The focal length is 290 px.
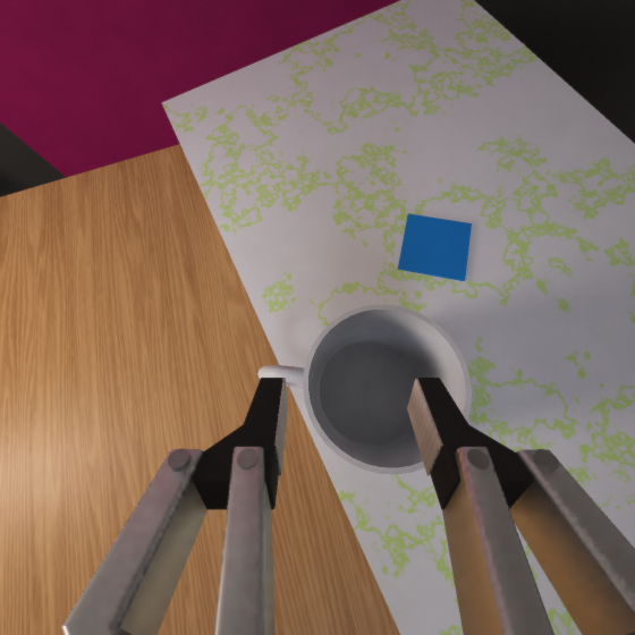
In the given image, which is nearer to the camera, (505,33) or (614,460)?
(614,460)

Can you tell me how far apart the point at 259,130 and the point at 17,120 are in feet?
1.688

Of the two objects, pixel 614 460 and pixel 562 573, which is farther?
pixel 614 460

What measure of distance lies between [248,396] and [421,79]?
407mm

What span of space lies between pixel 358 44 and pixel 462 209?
268 millimetres

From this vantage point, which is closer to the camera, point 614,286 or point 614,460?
point 614,460

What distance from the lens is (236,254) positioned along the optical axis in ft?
0.976

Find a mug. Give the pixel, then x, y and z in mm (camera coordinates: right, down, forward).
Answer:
(375, 383), at (49, 56, 246)

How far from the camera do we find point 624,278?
0.260 meters

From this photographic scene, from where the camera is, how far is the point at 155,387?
265mm

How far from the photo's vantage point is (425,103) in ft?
1.101

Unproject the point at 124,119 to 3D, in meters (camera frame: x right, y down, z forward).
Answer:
(-0.375, -0.384, 0.566)

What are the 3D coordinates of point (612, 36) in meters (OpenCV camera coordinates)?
(1.620, -1.539, 1.599)

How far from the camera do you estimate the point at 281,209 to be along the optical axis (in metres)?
0.309

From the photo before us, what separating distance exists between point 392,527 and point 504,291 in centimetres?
21.8

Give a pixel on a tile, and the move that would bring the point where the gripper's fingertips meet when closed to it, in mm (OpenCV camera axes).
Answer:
(435, 247), offset (104, -91, 187)

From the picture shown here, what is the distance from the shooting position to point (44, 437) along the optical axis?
0.851ft

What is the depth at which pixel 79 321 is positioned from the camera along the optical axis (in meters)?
0.290

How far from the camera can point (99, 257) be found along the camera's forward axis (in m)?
0.309
